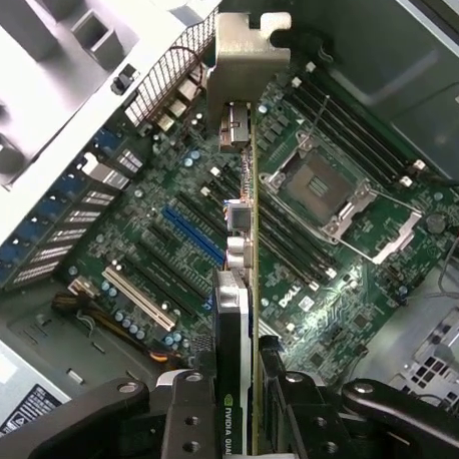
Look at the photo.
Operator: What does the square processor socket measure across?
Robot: ~56 mm
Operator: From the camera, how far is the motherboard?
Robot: ~394 mm
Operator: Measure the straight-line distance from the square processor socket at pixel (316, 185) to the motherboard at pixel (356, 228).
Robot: ~59 mm
